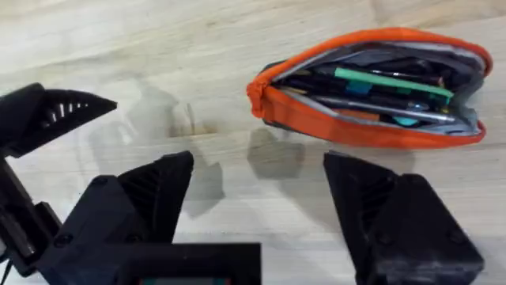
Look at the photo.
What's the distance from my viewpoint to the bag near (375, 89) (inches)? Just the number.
11.4
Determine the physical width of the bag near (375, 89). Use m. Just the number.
0.106
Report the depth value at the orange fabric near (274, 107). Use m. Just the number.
0.292
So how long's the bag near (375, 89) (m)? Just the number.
0.211
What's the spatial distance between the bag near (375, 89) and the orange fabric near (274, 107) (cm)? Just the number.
10.2
